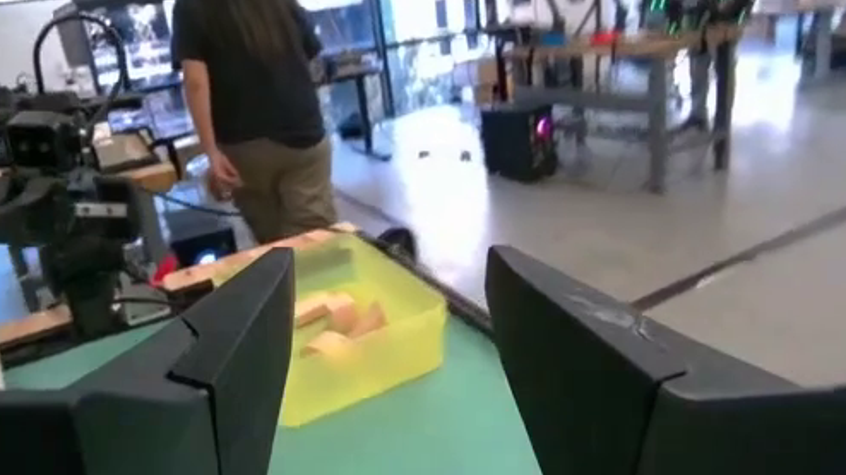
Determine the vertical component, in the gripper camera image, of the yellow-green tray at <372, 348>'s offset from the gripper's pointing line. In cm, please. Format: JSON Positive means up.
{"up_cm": -25.3}
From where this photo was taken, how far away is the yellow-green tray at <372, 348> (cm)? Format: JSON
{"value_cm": 48.7}
